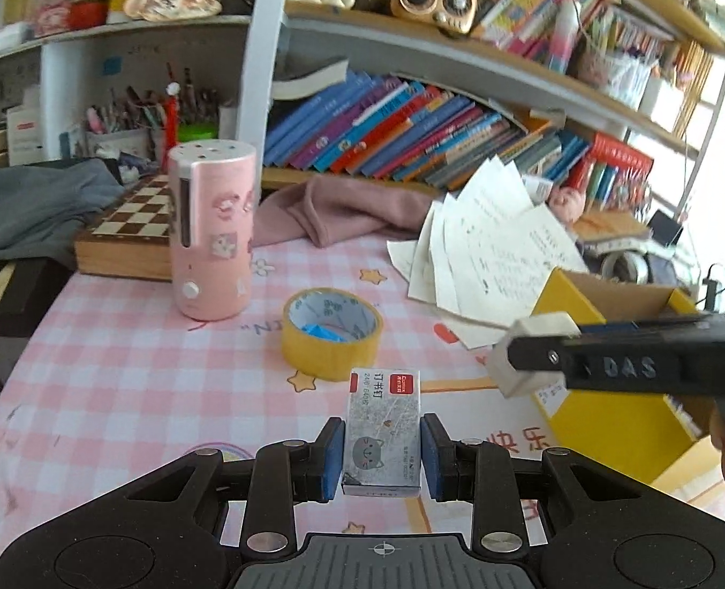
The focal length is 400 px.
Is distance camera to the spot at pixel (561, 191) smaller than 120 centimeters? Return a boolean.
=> true
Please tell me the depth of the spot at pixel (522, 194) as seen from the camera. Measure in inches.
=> 26.8
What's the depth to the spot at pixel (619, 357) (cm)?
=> 11.4
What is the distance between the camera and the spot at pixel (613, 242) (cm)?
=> 65.8
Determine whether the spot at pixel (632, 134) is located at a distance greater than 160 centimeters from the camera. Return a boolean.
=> false
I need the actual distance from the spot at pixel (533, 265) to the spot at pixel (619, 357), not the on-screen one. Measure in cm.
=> 53.6
